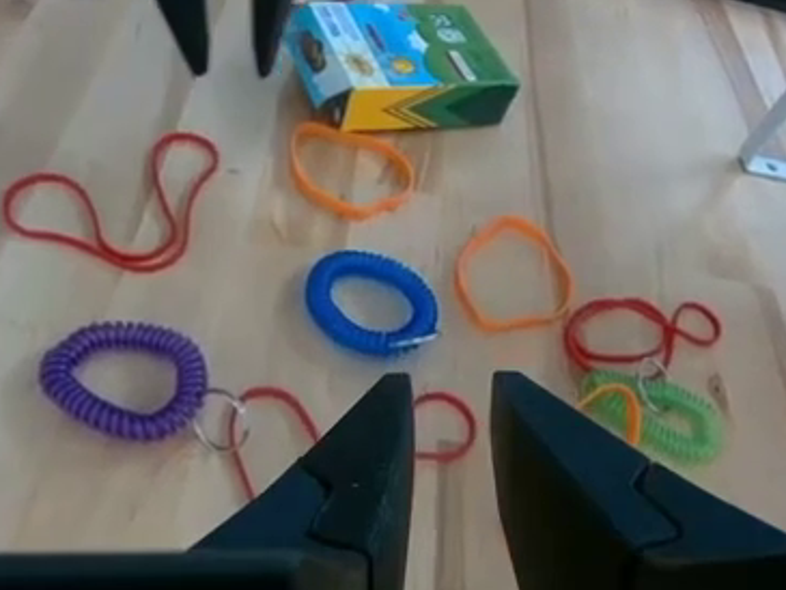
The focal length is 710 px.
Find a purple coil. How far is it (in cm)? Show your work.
Location: (113, 336)
Endpoints: (39, 372), (206, 388)
Span in the image = √((206 − 39)² + (388 − 372)²) = 168 px
Real span ≈ 5.6 cm
Depth = focal length × real span ÷ span in the image = 710 × 5.6 ÷ 168 = 23.7 cm
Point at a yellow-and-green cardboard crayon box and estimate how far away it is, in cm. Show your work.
Location: (399, 63)
Endpoints: (296, 66), (504, 66)
Span in the image = 504 − 296 = 208 px
Real span ≈ 10.8 cm
Depth = focal length × real span ÷ span in the image = 710 × 10.8 ÷ 208 = 36.9 cm
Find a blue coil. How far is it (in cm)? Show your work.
Location: (371, 265)
Endpoints: (306, 303), (436, 303)
Span in the image = 436 − 306 = 130 px
Real span ≈ 5.2 cm
Depth = focal length × real span ÷ span in the image = 710 × 5.2 ÷ 130 = 28.4 cm
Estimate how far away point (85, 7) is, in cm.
36.7
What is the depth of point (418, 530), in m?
0.243
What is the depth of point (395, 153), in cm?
35.0
